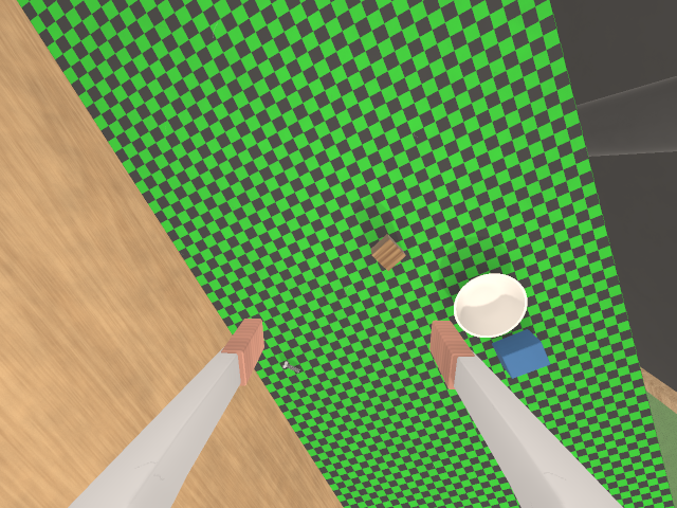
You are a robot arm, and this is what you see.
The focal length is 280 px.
**How far is it from the fingertips to the cube at [387, 252]?
A. 203 mm
B. 115 mm
C. 66 mm**
A. 203 mm

**How far is it from the fingertips to the spot at [528, 210]?
A. 312 mm
B. 1066 mm
C. 577 mm
D. 1971 mm**
A. 312 mm

**How far is it from the fingertips to the block at [520, 354]?
A. 112 mm
B. 325 mm
C. 191 mm**
B. 325 mm

**How far is it from the fingertips to the bolt?
A. 1245 mm
B. 619 mm
C. 307 mm**
C. 307 mm

**How far is it from the fingertips to the bowl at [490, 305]?
A. 302 mm
B. 162 mm
C. 87 mm**
A. 302 mm

**How far is it from the fingertips to the spot at [250, 91]?
A. 197 mm
B. 306 mm**
B. 306 mm

**Which side of the fingers is the spot at [474, 307] on, and how far over?
A. left 170 mm
B. right 170 mm**
B. right 170 mm

